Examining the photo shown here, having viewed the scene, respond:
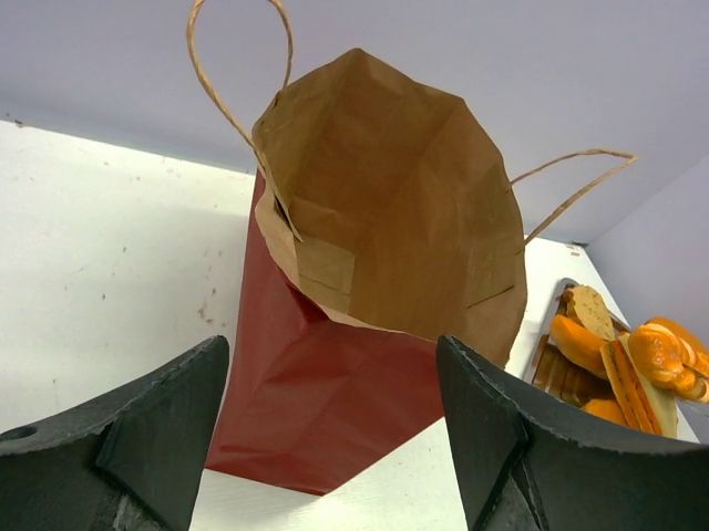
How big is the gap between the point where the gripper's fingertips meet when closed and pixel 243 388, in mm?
162

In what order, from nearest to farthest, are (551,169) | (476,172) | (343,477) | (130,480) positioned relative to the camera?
1. (130,480)
2. (343,477)
3. (476,172)
4. (551,169)

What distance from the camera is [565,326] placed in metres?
0.64

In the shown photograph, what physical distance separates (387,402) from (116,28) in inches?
18.84

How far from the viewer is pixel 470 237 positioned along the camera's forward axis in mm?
380

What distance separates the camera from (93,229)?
454 mm

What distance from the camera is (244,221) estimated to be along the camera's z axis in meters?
0.56

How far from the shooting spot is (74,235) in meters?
0.44

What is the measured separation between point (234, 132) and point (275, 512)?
1.523 ft

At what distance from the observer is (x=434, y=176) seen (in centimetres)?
44.9

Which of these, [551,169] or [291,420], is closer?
[291,420]

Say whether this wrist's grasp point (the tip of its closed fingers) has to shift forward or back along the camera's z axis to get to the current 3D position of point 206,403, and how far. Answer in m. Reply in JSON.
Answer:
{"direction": "back", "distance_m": 0.026}

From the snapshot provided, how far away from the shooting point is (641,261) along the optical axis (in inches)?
34.92

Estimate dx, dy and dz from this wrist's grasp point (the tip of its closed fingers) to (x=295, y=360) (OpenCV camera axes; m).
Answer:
(-0.028, 0.026, 0.090)

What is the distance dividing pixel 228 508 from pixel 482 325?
0.26 metres

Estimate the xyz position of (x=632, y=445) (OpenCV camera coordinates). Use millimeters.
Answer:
(37, 24, 59)

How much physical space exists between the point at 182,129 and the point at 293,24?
20.2 cm

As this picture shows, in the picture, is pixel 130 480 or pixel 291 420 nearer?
pixel 130 480

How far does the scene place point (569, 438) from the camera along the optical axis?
64 millimetres

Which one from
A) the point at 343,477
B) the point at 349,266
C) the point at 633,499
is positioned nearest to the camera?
the point at 633,499

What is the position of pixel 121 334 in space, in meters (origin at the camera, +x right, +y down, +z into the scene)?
(-0.227, 0.062, 0.404)

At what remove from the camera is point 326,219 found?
22.06 inches

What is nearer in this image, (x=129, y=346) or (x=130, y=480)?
(x=130, y=480)

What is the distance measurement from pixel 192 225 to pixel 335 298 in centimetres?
19.4

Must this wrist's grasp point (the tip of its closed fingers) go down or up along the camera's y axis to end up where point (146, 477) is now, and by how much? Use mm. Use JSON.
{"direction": "down", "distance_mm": 18}

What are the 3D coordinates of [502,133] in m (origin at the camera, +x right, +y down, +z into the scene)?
(0.220, -0.212, 0.673)

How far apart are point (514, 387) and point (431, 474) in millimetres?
416
